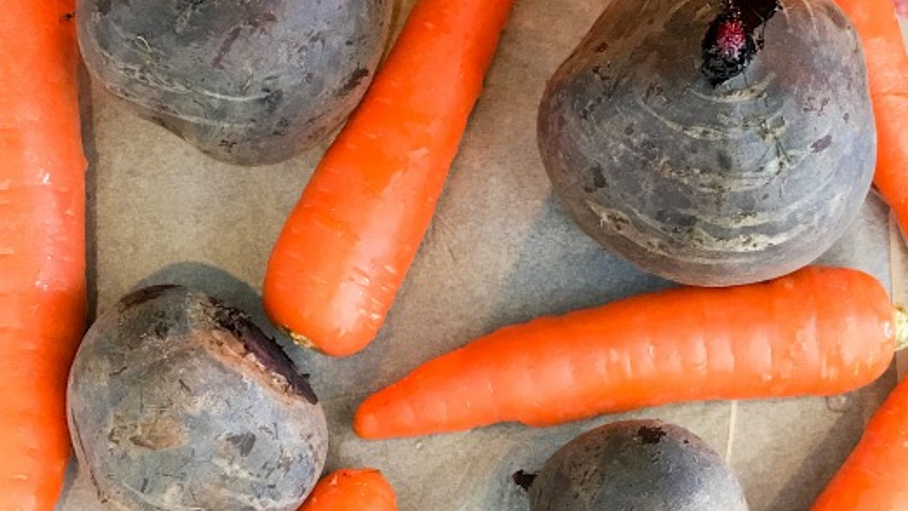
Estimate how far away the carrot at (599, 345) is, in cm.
50.1
